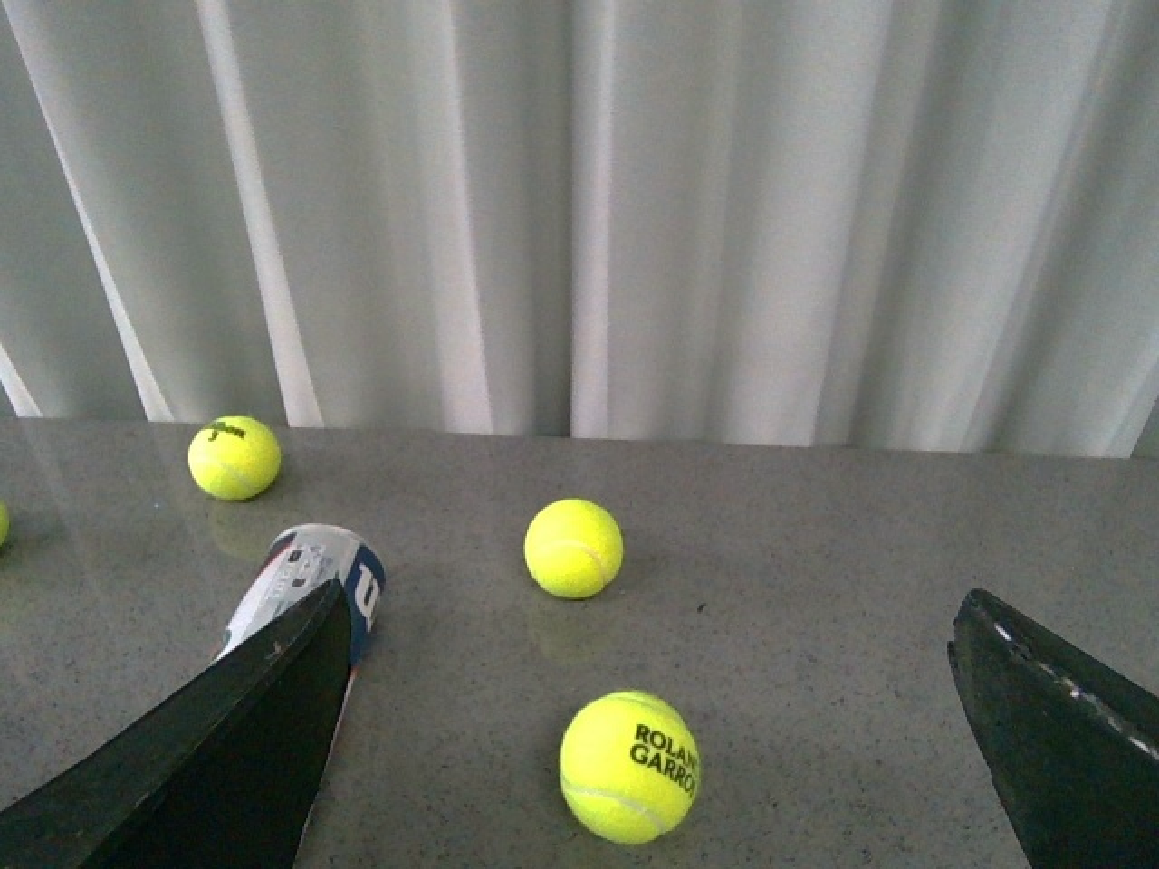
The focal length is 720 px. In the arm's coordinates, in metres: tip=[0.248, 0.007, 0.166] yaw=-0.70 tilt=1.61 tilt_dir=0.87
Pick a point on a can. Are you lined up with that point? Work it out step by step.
Can: pixel (312, 556)
Where the gripper would land if it went straight down: below the picture
Error right in the picture: about -0.172 m
Error up in the picture: about 0.268 m
Picture right, in the arm's axes = (cos(yaw), sin(yaw)) = (cos(-0.70), sin(-0.70)) = (0.765, -0.644)
Picture up, in the arm's axes = (-sin(yaw), cos(yaw)) = (0.644, 0.765)
Move = error right * picture right + error up * picture up = -0.172 * (0.765, -0.644) + 0.268 * (0.644, 0.765) = (0.041, 0.316) m
Goal = tip + move = (0.248, 0.007) + (0.041, 0.316) = (0.289, 0.323) m
Length of the move = sqrt(0.041^2 + 0.316^2) = 0.319 m
Lined up (within 0.02 m)? 0.319 >= 0.02, so no
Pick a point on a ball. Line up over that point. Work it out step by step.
Ball: pixel (629, 759)
Where the gripper would land if it went straight down: below the picture
Error right in the picture: about 0.009 m
Error up in the picture: about 0.143 m
Picture right, in the arm's axes = (cos(yaw), sin(yaw)) = (cos(-0.70), sin(-0.70)) = (0.765, -0.644)
Picture up, in the arm's axes = (-sin(yaw), cos(yaw)) = (0.644, 0.765)
Move = error right * picture right + error up * picture up = 0.009 * (0.765, -0.644) + 0.143 * (0.644, 0.765) = (0.099, 0.104) m
Goal = tip + move = (0.248, 0.007) + (0.099, 0.104) = (0.347, 0.111) m
Length of the move = sqrt(0.099^2 + 0.104^2) = 0.144 m
Lined up to begin with (within 0.02 m)? 0.144 >= 0.02, so no
